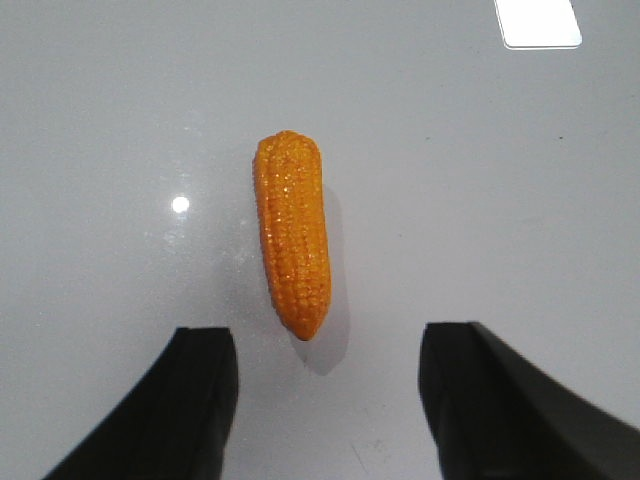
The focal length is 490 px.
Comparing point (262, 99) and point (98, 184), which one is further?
point (262, 99)

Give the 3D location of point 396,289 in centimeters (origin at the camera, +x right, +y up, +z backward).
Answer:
(5.2, -4.0, -31.9)

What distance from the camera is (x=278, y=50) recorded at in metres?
0.409

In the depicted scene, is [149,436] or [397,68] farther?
[397,68]

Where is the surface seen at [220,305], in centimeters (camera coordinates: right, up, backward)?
(-6.1, -4.9, -31.4)

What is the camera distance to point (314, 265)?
0.287 m

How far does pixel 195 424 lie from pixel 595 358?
0.958ft

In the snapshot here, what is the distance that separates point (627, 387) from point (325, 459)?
0.599 feet

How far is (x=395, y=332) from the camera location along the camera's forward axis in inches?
12.08

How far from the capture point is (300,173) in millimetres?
307

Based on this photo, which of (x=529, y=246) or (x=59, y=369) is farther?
(x=529, y=246)

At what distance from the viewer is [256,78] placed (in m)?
0.395

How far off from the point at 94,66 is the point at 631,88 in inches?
16.86

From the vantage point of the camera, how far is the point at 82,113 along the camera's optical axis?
37.9cm

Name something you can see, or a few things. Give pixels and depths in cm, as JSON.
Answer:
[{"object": "orange corn", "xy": [292, 232], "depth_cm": 29.2}]

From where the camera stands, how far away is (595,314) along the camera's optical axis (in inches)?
12.29

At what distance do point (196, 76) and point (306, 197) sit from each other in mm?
166

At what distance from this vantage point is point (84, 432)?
282mm
